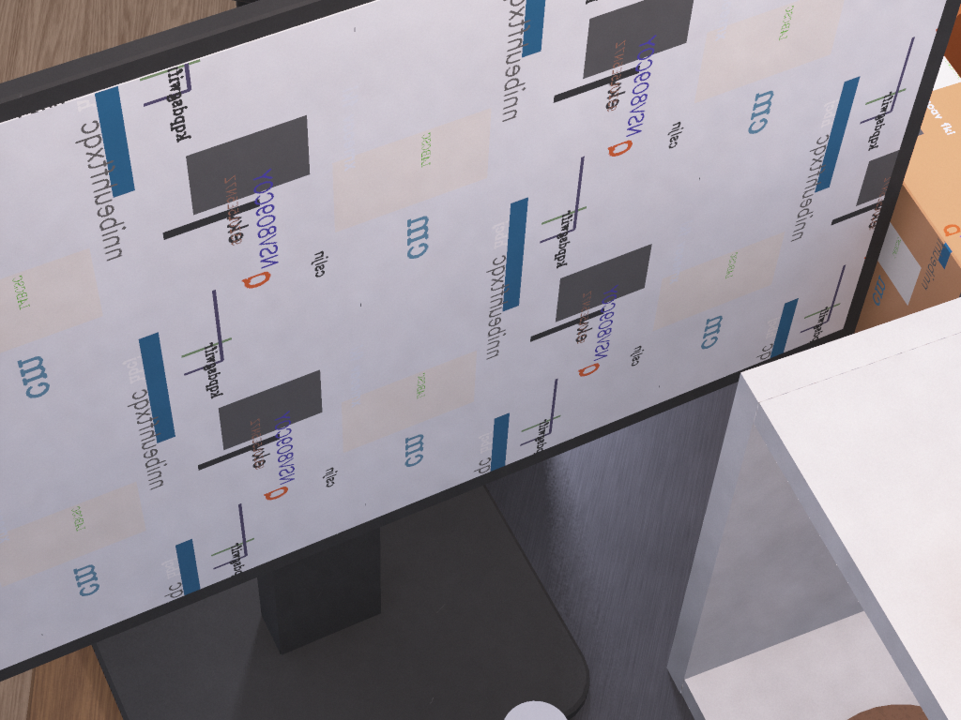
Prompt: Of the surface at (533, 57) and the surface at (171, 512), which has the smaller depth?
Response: the surface at (533, 57)

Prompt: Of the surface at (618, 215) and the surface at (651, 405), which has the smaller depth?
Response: the surface at (618, 215)

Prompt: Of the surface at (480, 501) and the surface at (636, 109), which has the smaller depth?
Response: the surface at (636, 109)

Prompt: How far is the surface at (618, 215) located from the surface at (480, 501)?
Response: ~285 mm

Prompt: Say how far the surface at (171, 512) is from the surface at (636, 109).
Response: ~255 mm

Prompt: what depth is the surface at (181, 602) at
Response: ~902 mm

